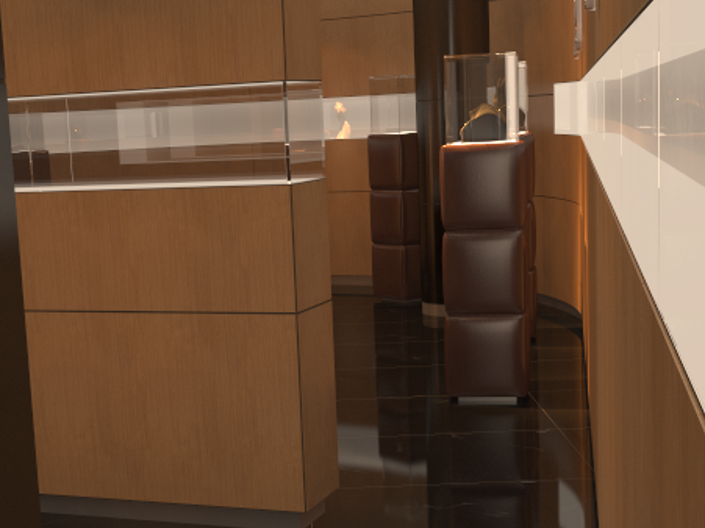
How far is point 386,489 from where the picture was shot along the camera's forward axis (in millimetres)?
6344

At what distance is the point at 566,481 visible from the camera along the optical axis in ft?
20.9

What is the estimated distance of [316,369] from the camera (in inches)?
227

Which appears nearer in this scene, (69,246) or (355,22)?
(69,246)

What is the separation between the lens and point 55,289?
19.4 feet

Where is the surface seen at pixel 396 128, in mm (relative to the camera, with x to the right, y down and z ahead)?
(374, -1176, 12305)

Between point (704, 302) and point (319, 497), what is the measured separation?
4.68 meters

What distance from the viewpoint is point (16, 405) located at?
2.50 meters

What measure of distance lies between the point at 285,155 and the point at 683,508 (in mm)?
4205

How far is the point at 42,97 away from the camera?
230 inches

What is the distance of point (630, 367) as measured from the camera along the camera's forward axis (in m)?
2.55

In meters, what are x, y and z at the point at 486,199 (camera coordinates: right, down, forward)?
(0.76, -0.36, 8.00)

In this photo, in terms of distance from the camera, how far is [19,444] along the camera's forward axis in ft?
8.22

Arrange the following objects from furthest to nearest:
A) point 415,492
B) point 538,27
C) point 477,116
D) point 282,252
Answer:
point 538,27, point 477,116, point 415,492, point 282,252

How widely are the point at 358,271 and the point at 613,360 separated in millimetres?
10338

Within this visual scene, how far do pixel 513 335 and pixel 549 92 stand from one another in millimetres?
3960

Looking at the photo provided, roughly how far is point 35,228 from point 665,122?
4.56 metres

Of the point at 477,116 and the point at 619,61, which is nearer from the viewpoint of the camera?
the point at 619,61

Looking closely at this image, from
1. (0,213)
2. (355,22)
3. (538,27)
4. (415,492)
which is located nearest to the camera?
(0,213)

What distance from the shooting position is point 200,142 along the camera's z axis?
18.4 feet

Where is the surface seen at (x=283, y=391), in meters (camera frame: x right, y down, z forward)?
(-0.28, 0.52, 5.62)

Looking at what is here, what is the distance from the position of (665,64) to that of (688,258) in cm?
39
